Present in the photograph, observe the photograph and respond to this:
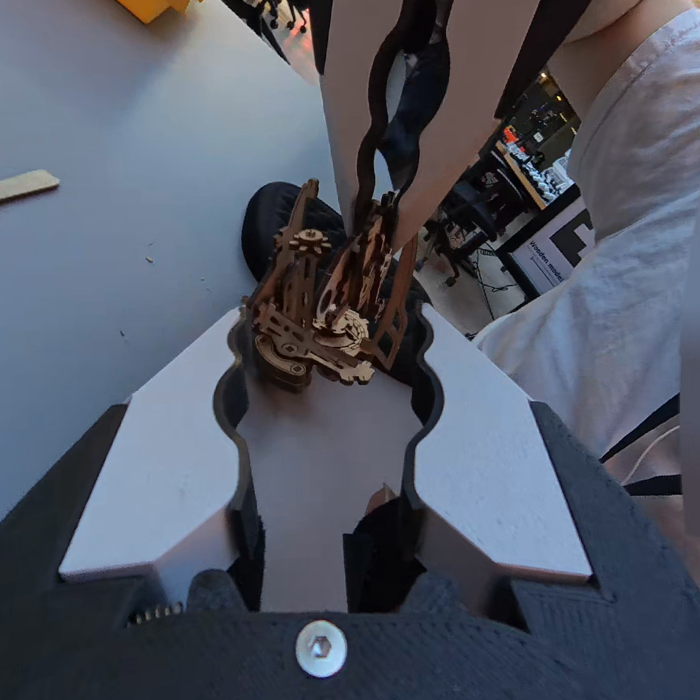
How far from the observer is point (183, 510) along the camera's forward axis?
69 millimetres

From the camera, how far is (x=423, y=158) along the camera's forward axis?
15.7 centimetres

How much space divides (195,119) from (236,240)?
0.374ft

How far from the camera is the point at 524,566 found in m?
0.064

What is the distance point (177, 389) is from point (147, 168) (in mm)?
193

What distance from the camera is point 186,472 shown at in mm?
76

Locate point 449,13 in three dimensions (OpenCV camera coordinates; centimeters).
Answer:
(3.1, -10.5, 13.6)

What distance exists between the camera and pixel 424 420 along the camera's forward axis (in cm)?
11.0

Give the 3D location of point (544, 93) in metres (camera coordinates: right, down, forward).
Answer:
(1.763, -2.340, 4.023)

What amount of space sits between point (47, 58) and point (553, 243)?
31.79 inches

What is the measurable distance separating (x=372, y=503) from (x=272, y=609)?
77 mm

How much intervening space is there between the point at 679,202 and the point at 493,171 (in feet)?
8.640

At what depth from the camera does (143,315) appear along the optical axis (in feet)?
0.590

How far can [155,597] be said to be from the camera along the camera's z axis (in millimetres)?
63

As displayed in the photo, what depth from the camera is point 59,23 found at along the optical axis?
24.9cm

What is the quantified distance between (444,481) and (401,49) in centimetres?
15.6

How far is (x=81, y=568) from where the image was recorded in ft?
0.201

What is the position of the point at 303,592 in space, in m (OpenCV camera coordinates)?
(-0.018, 0.092, 0.165)
